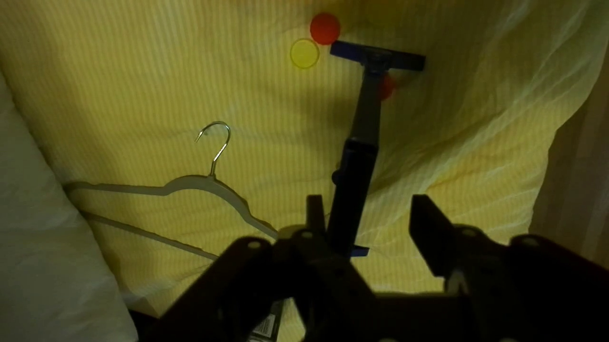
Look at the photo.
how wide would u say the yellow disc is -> 3.3 cm
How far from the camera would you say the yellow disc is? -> 38.0 cm
